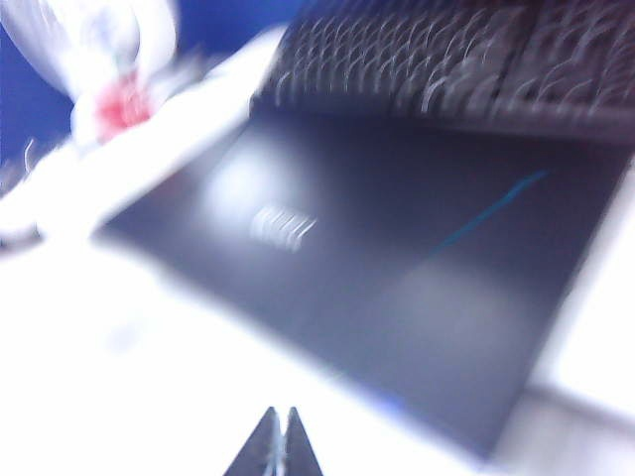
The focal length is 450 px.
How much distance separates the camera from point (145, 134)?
0.499 meters

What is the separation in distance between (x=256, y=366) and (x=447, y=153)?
211 millimetres

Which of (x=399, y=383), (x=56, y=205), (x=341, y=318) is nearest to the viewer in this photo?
(x=399, y=383)

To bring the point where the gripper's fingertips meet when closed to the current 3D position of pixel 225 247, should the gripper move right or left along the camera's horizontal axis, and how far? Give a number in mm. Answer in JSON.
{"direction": "left", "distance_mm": 62}

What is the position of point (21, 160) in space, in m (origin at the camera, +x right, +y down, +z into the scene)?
(-0.399, -0.101, 0.599)

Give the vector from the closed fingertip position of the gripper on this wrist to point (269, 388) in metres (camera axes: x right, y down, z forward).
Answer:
(-0.027, 0.065, 0.209)

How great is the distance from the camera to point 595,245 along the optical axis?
244mm

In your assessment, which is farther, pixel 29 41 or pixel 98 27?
pixel 29 41

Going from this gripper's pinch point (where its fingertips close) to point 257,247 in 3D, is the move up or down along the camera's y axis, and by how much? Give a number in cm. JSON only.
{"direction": "up", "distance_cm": 3.0}

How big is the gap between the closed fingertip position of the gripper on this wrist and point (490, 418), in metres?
0.123

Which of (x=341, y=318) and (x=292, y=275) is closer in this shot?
(x=341, y=318)

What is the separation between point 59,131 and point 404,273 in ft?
2.331

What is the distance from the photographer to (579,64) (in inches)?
12.23

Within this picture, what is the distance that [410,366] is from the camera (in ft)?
0.695

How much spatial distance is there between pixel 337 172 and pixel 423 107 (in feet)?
0.307

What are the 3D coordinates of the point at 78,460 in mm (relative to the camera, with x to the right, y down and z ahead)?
(-164, 150, 303)

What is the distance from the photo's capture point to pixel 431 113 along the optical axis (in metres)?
0.377

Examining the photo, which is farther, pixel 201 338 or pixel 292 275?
pixel 201 338

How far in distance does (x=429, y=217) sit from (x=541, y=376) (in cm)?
11.9

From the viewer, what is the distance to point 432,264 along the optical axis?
0.260 metres

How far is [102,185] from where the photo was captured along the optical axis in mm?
463

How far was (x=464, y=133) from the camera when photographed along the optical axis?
356 mm

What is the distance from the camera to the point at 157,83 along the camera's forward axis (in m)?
0.705

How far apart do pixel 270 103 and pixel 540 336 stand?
37.9cm

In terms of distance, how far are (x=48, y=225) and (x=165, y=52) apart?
1.157 feet

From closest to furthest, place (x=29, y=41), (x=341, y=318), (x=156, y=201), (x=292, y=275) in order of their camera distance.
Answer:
1. (x=341, y=318)
2. (x=292, y=275)
3. (x=156, y=201)
4. (x=29, y=41)

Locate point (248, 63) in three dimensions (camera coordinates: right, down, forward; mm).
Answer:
(-103, -239, 627)
